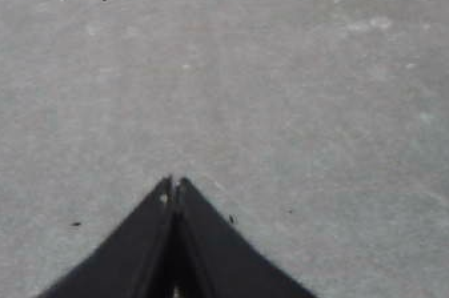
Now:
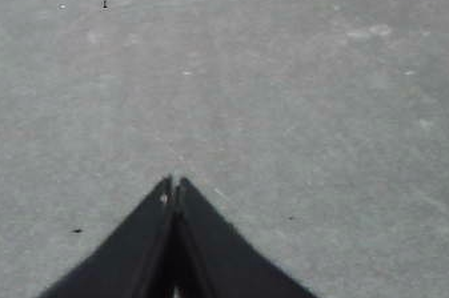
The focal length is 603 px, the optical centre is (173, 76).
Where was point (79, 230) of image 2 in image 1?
[78, 224]
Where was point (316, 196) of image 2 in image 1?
[316, 189]
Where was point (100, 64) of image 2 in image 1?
[99, 57]
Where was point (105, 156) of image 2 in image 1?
[105, 149]
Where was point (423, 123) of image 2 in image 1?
[423, 115]
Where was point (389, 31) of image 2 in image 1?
[390, 23]
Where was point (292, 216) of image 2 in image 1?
[292, 209]
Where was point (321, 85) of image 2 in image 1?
[321, 78]
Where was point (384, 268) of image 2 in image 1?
[384, 261]
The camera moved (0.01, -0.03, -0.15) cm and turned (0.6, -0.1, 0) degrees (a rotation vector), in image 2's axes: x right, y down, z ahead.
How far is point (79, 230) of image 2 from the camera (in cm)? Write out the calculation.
In image 1: (78, 224)
Lens distortion: small
Corrected for the turn = (78, 224) rotated by (-0.6, 0.1, 0) degrees = (79, 231)
Parallax in y = 231 − 230 = 1 px, too small to triangulate
Depth ≈ 27.3 cm
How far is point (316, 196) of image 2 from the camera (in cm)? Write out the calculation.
In image 1: (316, 189)
Lens distortion: small
Corrected for the turn = (316, 189) rotated by (-0.6, 0.1, 0) degrees = (317, 196)
Parallax in x = 317 − 316 = 1 px, too small to triangulate
Depth ≈ 28.6 cm
